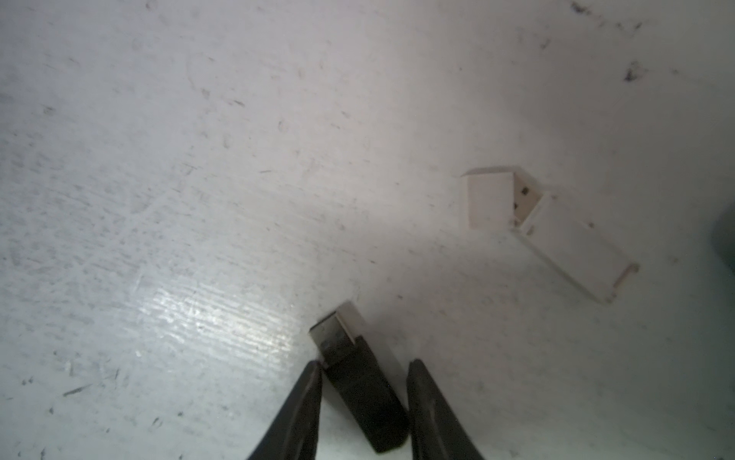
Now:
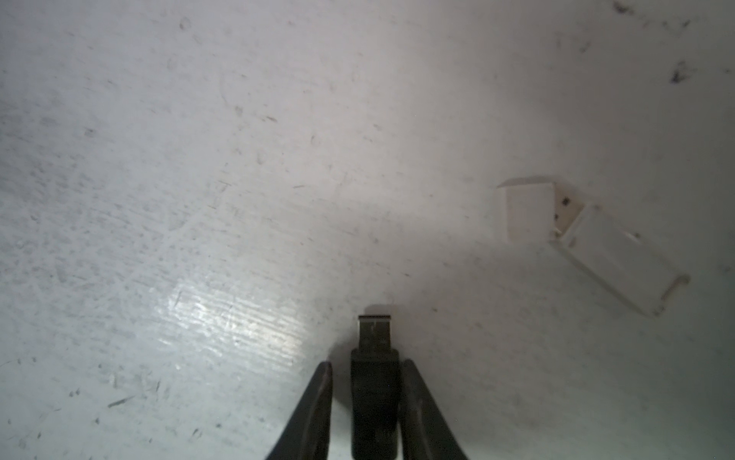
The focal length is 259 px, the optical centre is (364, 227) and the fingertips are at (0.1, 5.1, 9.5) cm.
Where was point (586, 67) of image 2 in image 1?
[547, 63]
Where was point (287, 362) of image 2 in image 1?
[252, 348]
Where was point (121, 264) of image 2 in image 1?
[80, 247]
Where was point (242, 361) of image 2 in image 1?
[206, 348]
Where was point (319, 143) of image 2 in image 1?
[286, 129]
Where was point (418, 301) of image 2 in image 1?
[384, 288]
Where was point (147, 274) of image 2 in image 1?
[107, 258]
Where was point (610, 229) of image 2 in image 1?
[566, 218]
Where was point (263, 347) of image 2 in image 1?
[228, 334]
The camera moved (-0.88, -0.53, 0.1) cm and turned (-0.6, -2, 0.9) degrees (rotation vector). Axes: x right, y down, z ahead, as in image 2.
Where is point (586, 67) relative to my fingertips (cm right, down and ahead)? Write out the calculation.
Match in image 1: (547, 63)
Lens distortion: small
With the camera's turn undone = (547, 63) rotated by (0.6, 2, -0.9) degrees = (560, 52)
Disparity in x = 560 − 586 = -26 px
Pixels from centre = 560 − 364 = 196 px
Depth = (focal length × move right − pixels from centre × move ahead) ÷ disparity = (259 × (-0.88) − 196 × 0.1) ÷ (-26) = (-227.92 − 19.6) ÷ (-26) = -247.52 ÷ (-26) = 9.5 cm
Right of the camera ≈ 8.2 cm
Down from the camera ≈ -5.5 cm
Offset = (right, down, depth) − fingertips = (8.2, -5.5, 9.5) − (0.1, 5.1, 9.5) = (8.1, -10.6, 0.0) cm
Between the fingers? no
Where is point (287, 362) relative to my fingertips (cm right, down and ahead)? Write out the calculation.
Match in image 1: (252, 348)
Lens distortion: small
With the camera's turn undone = (252, 348) rotated by (0.6, 2, -0.9) degrees = (265, 345)
Disparity in x = 265 − 287 = -22 px
Pixels from centre = 265 − 364 = -99 px
Depth = (focal length × move right − pixels from centre × move ahead) ÷ disparity = (259 × (-0.88) − (-99) × 0.1) ÷ (-22) = (-227.92 − (-9.9)) ÷ (-22) = -218.02 ÷ (-22) = 9.9 cm
Right of the camera ≈ -3.0 cm
Down from the camera ≈ 4.8 cm
Offset = (right, down, depth) − fingertips = (-3.0, 4.8, 9.9) − (0.1, 5.1, 9.5) = (-3.1, -0.3, 0.4) cm
Between the fingers? maybe
